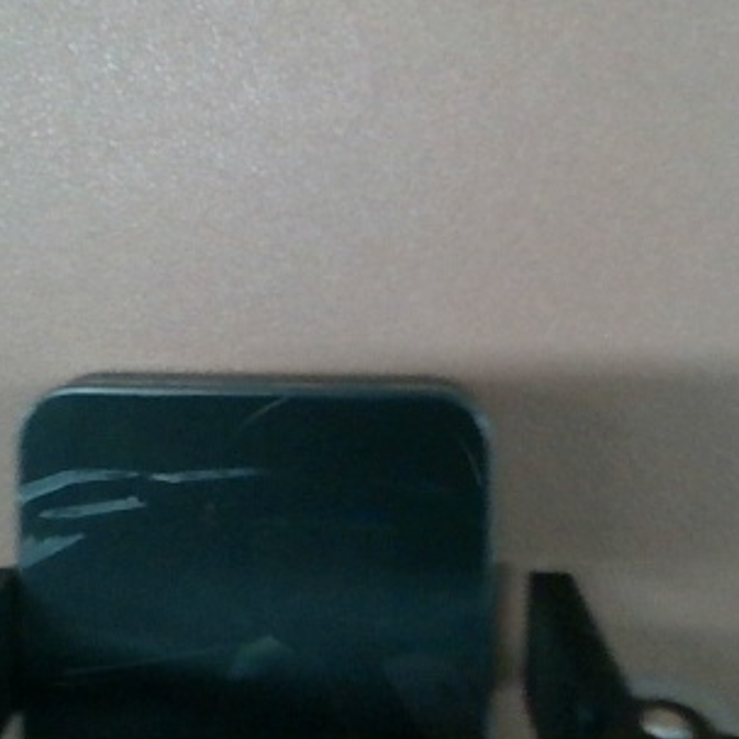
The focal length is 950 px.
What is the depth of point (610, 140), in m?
0.151
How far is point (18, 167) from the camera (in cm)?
15.5
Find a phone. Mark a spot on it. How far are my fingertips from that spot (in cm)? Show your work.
Where the fingertips would meet: at (285, 603), depth ≈ 16.4 cm
Phone: at (257, 571), depth ≈ 13.7 cm
Ahead = object depth - fingertip depth = 13.7 - 16.4 = -2.7 cm
Right of the fingertips ≈ -0.2 cm
Down from the fingertips ≈ -1.4 cm
Total distance = √(ahead² + right² + down²) = √((-2.7)² + (-0.2)² + (-1.4)²) = 3.0 cm
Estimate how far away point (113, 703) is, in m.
0.137
